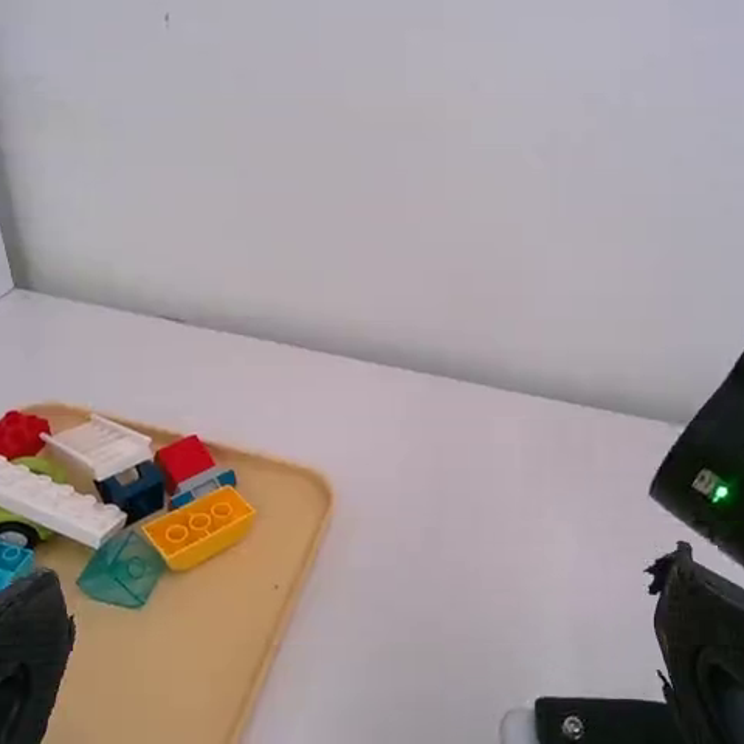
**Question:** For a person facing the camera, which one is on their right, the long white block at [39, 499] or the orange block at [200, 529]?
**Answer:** The long white block.

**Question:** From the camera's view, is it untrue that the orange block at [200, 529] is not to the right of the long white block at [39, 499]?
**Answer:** Yes.

